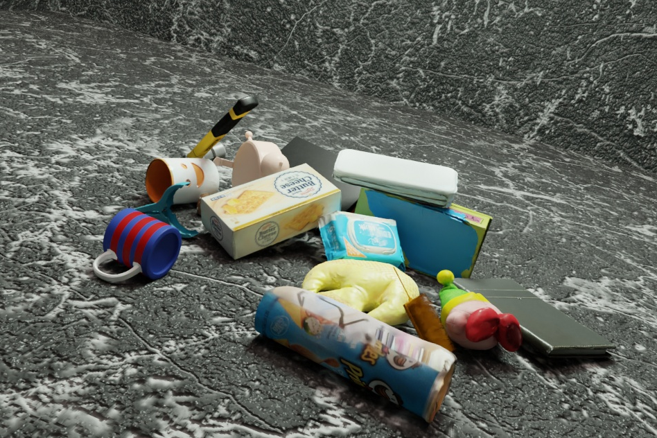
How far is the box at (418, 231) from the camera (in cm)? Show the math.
Edges: (354, 209), (479, 251)
Physical size ~ 22.7 cm
Size in the image = sqrt((479 - 354)**2 + (251 - 209)**2) = 132 px
Focal length ~ 640 px
Distance = focal length * physical size / size in the image = 640 * 22.7 / 132 = 110.1 cm
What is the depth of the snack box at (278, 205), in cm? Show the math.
Edges: (207, 230), (335, 185)
Physical size ~ 22.0 cm
Size in the image = sqrt((335 - 207)**2 + (230 - 185)**2) = 136 px
Distance = focal length * physical size / size in the image = 640 * 22.0 / 136 = 103.5 cm
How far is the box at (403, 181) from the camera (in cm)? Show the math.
Edges: (335, 160), (457, 190)
Physical size ~ 21.3 cm
Size in the image = sqrt((457 - 335)**2 + (190 - 160)**2) = 126 px
Distance = focal length * physical size / size in the image = 640 * 21.3 / 126 = 108.2 cm
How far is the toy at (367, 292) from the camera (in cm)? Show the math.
Edges: (305, 276), (408, 319)
Physical size ~ 16.0 cm
Size in the image = sqrt((408 - 305)**2 + (319 - 276)**2) = 112 px
Distance = focal length * physical size / size in the image = 640 * 16.0 / 112 = 91.4 cm
